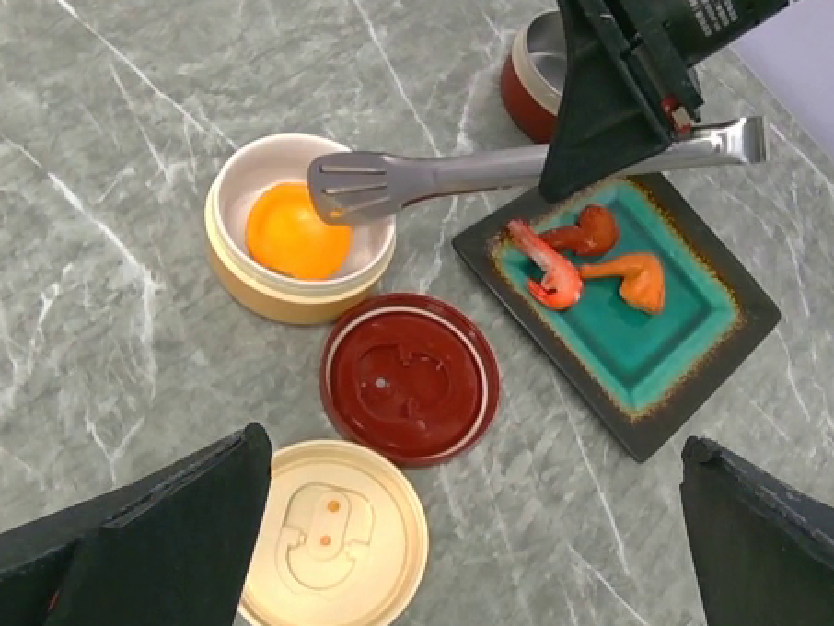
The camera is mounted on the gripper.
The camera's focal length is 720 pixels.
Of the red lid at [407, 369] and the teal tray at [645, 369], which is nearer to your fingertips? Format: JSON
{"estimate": "red lid"}
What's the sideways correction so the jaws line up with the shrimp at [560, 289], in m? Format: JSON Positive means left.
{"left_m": -0.045}
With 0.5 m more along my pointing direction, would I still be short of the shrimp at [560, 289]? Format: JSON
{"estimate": false}
